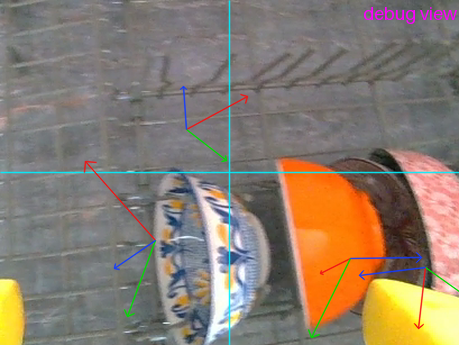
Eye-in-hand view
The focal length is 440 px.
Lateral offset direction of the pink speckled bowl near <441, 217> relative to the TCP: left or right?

Right.

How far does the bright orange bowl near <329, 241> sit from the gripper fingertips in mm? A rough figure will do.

188 mm.

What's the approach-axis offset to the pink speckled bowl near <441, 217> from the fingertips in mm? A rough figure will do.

147 mm.

